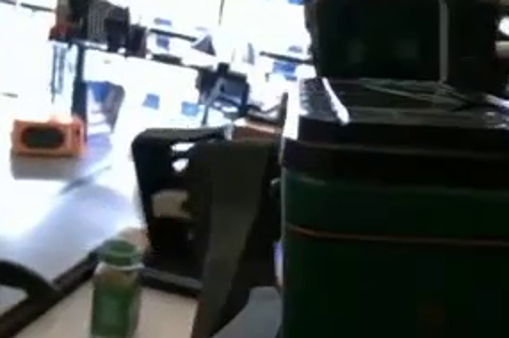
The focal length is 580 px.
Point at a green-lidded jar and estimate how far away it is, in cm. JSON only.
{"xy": [114, 319], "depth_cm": 62.0}
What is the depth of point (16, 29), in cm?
366.0
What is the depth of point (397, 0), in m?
0.189
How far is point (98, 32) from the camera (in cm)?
359.5
